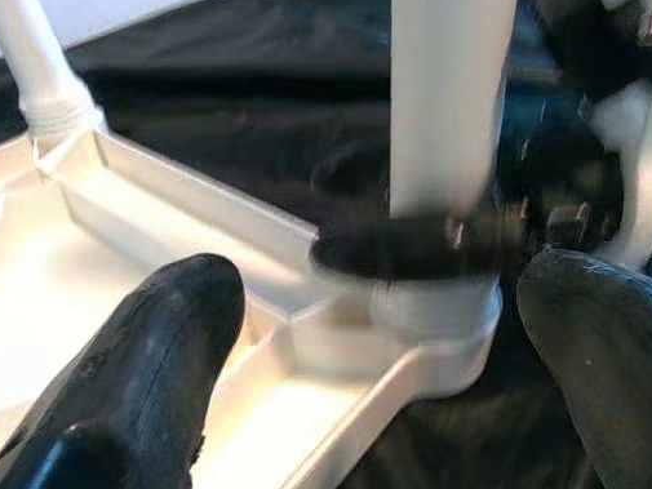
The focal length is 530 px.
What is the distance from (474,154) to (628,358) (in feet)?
0.399

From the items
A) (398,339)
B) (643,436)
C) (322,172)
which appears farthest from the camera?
(322,172)

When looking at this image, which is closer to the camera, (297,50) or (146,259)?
(146,259)

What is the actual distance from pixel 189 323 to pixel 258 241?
0.232m

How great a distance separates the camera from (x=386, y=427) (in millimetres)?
228

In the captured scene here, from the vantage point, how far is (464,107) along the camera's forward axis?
0.171 m

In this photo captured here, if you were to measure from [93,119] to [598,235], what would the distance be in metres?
0.355

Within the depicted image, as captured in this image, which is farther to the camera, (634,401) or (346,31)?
(346,31)

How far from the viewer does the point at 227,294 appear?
93 millimetres

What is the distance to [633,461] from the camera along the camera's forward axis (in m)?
0.069

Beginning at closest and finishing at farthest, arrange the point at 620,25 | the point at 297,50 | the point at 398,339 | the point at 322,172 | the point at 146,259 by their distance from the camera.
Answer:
1. the point at 620,25
2. the point at 398,339
3. the point at 146,259
4. the point at 322,172
5. the point at 297,50

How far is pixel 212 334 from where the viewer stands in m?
0.084

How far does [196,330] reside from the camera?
0.258 feet

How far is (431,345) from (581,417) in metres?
0.142

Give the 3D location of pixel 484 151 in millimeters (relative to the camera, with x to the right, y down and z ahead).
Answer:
(55, -32, 181)

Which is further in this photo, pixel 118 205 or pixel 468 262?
pixel 118 205

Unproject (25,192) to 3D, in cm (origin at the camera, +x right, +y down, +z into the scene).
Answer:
(-19.1, -3.3, 33.7)

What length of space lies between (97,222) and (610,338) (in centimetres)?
31.5

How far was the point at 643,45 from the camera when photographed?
16.6 centimetres

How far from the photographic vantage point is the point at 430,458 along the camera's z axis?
222 mm

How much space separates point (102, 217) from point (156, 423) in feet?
0.936

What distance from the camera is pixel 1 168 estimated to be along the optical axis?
36.5 centimetres

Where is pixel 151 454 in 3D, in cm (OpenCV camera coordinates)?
(-2.1, 2.5, 6.3)
